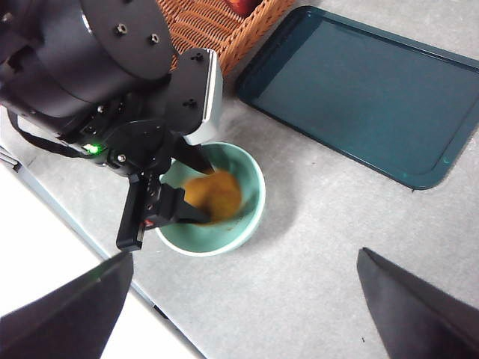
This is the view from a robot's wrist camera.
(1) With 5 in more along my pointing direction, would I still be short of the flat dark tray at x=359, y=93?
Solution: Yes
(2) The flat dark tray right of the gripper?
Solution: Yes
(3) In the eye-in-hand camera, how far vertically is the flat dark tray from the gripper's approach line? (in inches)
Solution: up by 0.9
